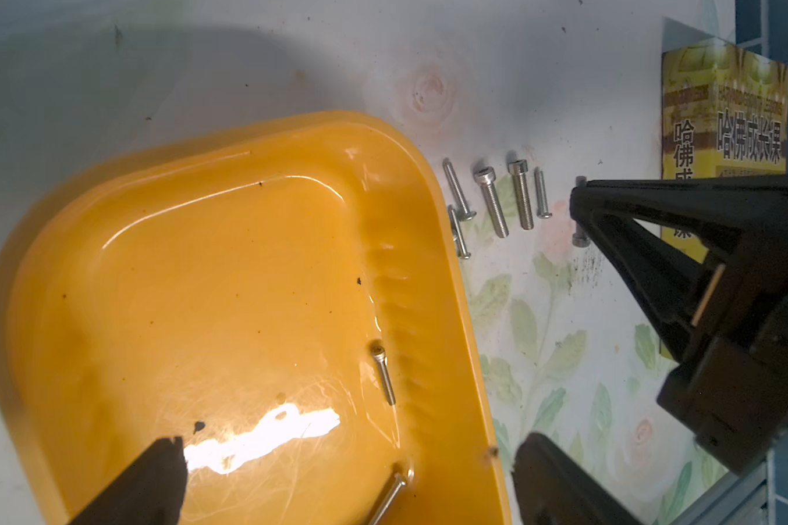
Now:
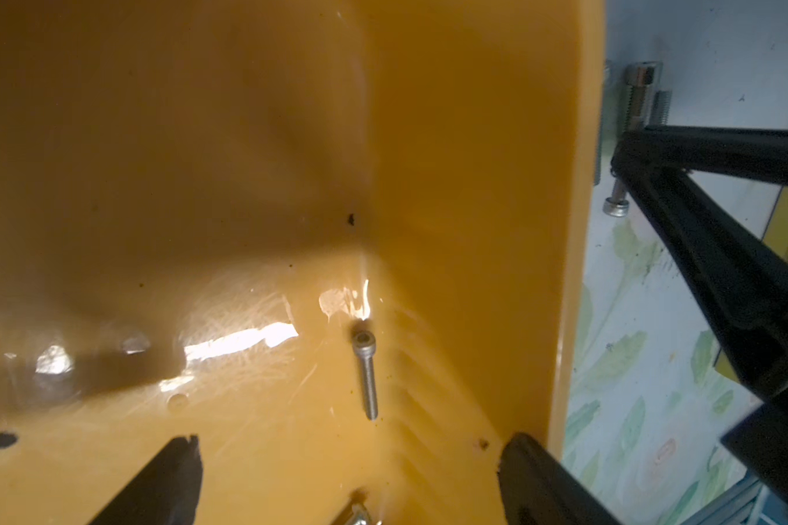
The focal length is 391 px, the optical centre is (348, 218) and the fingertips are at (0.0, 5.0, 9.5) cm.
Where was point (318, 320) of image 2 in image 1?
[350, 342]
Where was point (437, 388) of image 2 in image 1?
[430, 370]
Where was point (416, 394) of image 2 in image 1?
[418, 380]
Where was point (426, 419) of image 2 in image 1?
[427, 394]
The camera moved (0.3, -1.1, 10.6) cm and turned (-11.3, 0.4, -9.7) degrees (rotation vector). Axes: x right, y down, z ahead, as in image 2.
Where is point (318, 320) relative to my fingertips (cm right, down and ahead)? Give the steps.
Same point in image 1: (350, 342)
Lens distortion: small, but non-square pixels can throw off triangulation
Depth ≈ 13.2 cm
Right of the camera ≈ -1.0 cm
Down from the camera ≈ 3.2 cm
From the fingertips = (right, down, depth) − fingertips = (-1.0, 3.2, 13.2) − (0.0, 5.0, 9.5) = (-1.0, -1.8, 3.7) cm
Would the fingertips close on that exact spot? no
